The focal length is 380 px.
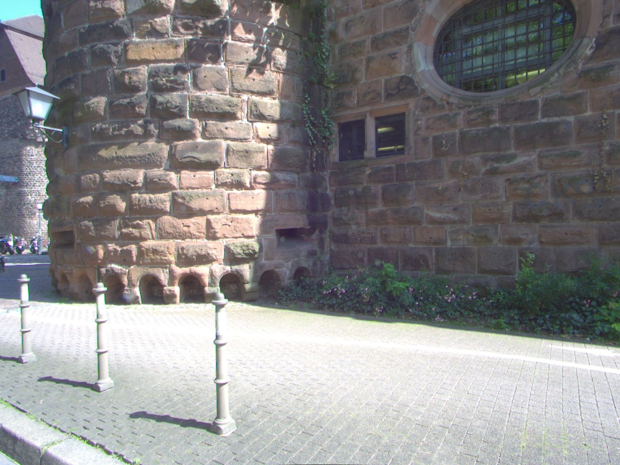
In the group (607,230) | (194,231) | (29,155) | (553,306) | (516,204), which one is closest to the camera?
(553,306)

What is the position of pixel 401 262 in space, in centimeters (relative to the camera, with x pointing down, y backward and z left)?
(56, -729, -177)

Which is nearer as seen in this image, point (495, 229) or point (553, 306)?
point (553, 306)

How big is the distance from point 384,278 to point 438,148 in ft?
8.13

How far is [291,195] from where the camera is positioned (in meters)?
7.42

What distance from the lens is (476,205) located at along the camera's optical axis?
6.56m

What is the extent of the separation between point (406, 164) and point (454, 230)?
150 cm

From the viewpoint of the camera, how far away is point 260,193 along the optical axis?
7.13 m

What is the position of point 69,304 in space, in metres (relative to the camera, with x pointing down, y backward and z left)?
(1.29, -7.16, 4.46)

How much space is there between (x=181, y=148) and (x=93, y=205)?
1.95 m

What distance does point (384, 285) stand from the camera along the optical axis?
6.59m

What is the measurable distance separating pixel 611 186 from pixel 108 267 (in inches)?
328

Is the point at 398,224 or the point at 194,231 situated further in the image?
the point at 398,224

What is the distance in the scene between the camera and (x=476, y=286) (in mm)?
6427

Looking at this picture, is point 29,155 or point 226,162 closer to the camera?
point 226,162

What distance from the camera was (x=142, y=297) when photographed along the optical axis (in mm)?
7063

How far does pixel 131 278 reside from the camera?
271 inches

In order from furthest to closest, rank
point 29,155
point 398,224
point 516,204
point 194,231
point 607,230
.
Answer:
point 29,155, point 398,224, point 194,231, point 516,204, point 607,230

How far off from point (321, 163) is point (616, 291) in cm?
529

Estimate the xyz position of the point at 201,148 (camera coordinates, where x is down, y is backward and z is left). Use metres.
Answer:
(-1.44, -6.86, 1.92)

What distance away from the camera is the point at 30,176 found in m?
35.8

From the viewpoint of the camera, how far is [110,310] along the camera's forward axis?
648cm

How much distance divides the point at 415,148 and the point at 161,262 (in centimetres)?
506
